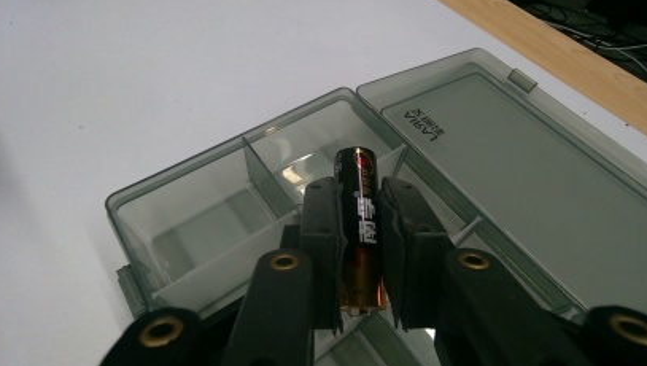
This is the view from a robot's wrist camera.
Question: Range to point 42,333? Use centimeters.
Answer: The distance between the lens and point 42,333 is 15.3 cm.

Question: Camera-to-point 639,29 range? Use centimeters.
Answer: The camera is separated from point 639,29 by 151.6 cm.

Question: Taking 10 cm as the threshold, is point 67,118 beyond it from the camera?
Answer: yes

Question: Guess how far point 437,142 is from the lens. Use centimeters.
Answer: The camera sees point 437,142 at a depth of 21.0 cm.

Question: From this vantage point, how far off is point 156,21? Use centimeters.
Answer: Seen from the camera, point 156,21 lies at a depth of 27.6 cm.

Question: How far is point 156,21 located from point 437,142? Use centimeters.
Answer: The direct distance between point 156,21 and point 437,142 works out to 23.8 cm.

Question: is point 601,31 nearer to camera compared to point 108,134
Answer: no

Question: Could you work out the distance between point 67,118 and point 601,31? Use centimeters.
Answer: The Euclidean distance from point 67,118 to point 601,31 measures 200.5 cm.

